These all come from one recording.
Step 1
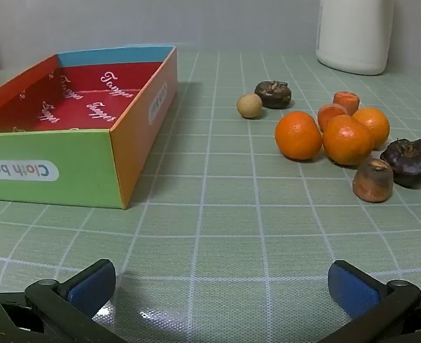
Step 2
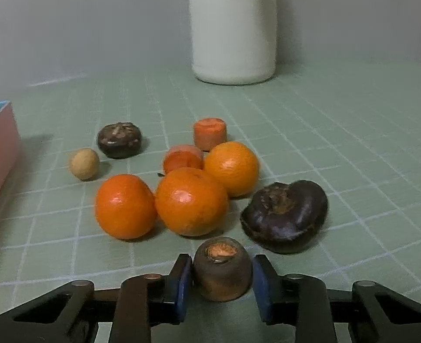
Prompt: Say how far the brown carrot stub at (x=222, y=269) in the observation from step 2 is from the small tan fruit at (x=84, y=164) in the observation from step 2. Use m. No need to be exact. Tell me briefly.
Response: Best guess: 0.16 metres.

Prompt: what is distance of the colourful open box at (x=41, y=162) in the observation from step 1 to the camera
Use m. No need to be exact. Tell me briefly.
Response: Maybe 0.19 metres.

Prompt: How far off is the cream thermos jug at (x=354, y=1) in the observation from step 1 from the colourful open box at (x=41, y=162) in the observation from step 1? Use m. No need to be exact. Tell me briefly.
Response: Straight line: 0.48 metres.

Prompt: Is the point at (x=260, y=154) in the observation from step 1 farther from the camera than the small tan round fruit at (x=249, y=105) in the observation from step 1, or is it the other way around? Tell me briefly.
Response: That's the small tan round fruit at (x=249, y=105) in the observation from step 1.

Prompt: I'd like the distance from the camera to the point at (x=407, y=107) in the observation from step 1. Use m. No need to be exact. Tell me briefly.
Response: About 0.38 metres.

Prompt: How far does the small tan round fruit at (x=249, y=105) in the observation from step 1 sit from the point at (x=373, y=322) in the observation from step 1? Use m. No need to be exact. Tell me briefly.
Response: Looks like 0.27 metres.

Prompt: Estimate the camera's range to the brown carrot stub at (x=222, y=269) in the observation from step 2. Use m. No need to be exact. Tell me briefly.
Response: About 0.14 metres from the camera.

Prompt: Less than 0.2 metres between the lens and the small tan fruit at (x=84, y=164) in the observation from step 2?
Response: No

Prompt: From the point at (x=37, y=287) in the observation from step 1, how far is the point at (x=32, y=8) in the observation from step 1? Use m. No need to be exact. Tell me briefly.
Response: Somewhere around 0.72 metres.

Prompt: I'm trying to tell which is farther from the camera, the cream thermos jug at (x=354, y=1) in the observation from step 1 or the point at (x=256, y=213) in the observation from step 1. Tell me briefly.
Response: Probably the cream thermos jug at (x=354, y=1) in the observation from step 1.

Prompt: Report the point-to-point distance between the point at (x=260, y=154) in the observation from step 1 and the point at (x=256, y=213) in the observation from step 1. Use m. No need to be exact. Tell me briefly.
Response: About 0.08 metres apart.

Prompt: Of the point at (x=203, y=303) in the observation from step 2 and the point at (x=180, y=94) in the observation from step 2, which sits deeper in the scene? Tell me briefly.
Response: Farther: the point at (x=180, y=94) in the observation from step 2

